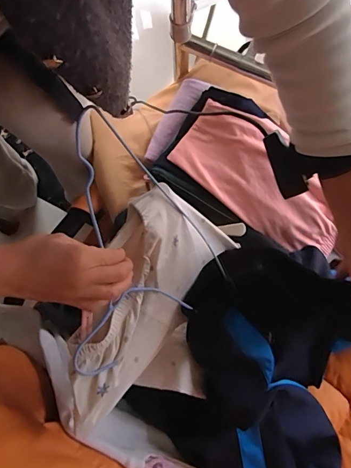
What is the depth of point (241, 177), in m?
0.661
